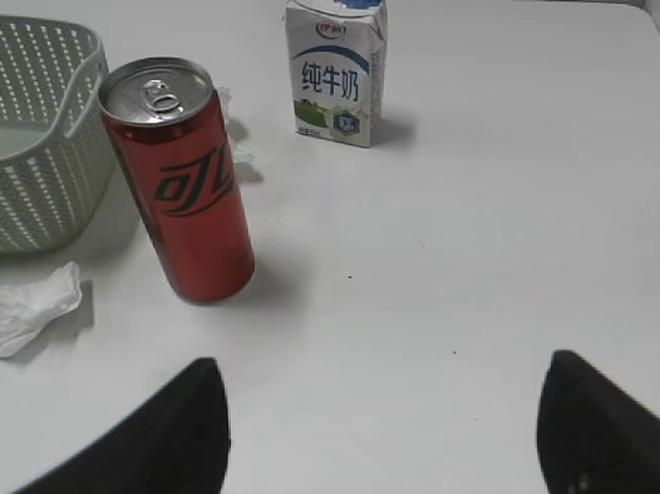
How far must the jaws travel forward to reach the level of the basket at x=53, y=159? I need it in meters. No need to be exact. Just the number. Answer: 0.26
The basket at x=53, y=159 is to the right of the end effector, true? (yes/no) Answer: no
